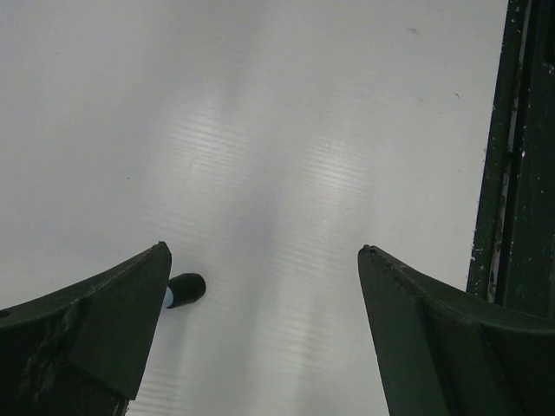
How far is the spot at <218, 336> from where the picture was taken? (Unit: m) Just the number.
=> 0.23
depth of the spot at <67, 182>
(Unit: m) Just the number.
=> 0.22
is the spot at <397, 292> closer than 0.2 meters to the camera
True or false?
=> true
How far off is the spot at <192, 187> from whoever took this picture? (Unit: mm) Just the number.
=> 240
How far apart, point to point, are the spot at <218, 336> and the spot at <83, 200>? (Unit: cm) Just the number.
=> 13
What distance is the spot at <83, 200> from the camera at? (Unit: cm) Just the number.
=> 23
